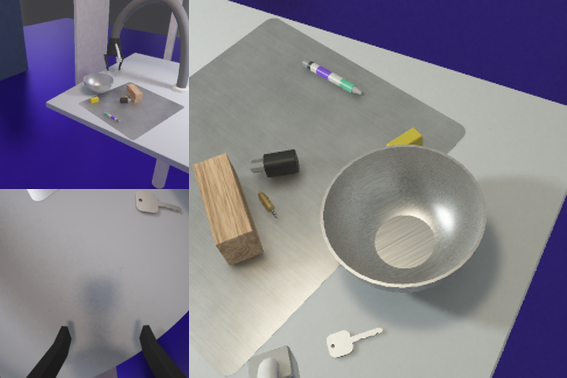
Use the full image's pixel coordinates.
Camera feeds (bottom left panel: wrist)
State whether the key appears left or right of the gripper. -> right
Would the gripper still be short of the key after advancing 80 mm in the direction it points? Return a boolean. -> false
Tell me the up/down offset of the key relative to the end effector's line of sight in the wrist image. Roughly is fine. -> up: 120 mm
